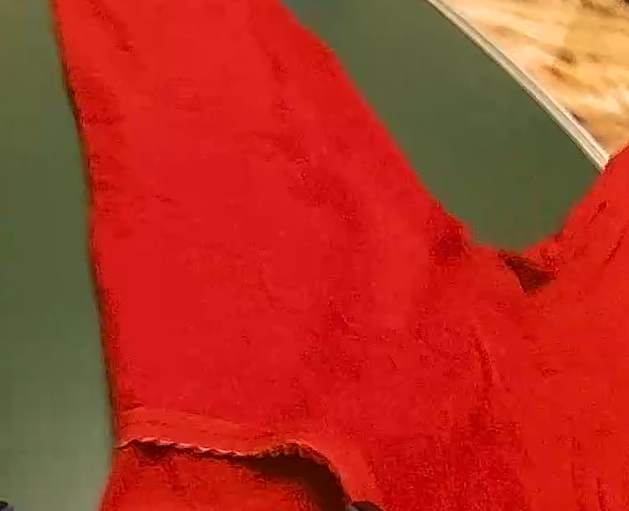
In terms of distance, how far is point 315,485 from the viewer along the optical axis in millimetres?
193

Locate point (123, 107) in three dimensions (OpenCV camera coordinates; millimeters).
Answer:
(-96, -80, 312)

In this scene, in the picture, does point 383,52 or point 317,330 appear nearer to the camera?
point 317,330

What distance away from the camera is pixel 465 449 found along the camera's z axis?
0.713 ft

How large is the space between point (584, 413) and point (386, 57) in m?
0.281

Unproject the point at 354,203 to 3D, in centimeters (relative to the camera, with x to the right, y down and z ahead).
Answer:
(1.9, -2.5, 30.0)

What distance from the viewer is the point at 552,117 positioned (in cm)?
44.0

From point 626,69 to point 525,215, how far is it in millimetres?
428

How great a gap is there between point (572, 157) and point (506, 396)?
0.232m

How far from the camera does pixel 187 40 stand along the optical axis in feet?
1.239

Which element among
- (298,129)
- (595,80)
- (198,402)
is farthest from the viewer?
(595,80)

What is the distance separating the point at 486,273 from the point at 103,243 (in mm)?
173

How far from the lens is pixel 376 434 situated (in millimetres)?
214

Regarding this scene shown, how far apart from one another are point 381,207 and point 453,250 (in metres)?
0.040

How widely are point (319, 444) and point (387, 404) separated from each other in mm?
40

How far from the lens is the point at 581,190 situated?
1.242 ft

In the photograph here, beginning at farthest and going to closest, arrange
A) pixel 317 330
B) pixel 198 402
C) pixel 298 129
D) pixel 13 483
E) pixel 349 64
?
1. pixel 349 64
2. pixel 298 129
3. pixel 317 330
4. pixel 198 402
5. pixel 13 483

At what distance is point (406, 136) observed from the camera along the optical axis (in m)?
0.360

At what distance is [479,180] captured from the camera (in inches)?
13.70

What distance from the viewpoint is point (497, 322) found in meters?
0.271

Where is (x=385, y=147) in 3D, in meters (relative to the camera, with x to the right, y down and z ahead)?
(0.039, -0.059, 0.335)

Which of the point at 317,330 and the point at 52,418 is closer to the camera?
the point at 52,418

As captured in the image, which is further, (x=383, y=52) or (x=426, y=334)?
(x=383, y=52)
